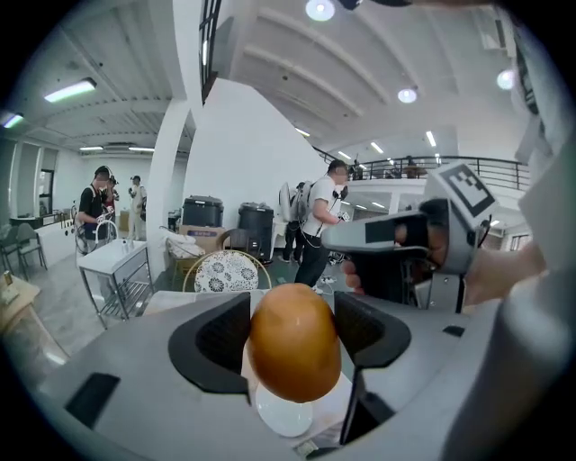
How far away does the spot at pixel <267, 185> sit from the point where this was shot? Estimated at 269.8 cm.
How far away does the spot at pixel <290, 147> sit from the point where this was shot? Estimated at 275.4 cm.
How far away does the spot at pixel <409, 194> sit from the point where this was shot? Estimated at 358.5 cm.
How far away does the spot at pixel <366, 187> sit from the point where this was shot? Estimated at 477.4 cm.
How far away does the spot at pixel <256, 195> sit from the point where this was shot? Estimated at 264.0 cm.
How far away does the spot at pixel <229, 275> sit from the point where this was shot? Estimated at 78.6 cm.
